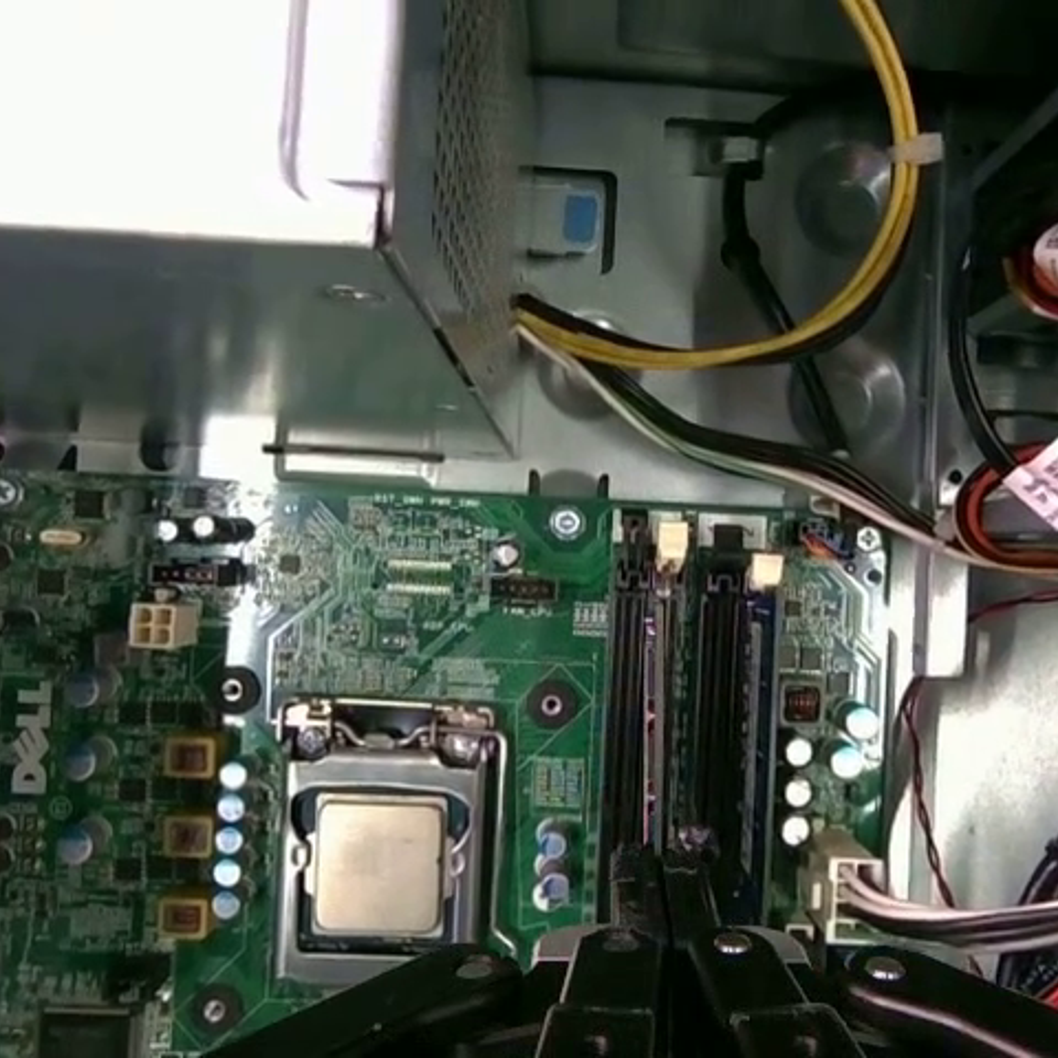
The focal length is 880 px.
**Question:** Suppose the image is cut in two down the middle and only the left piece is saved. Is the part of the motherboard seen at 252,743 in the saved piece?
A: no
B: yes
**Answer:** B: yes

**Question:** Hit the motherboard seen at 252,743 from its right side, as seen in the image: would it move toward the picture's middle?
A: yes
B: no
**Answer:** B: no

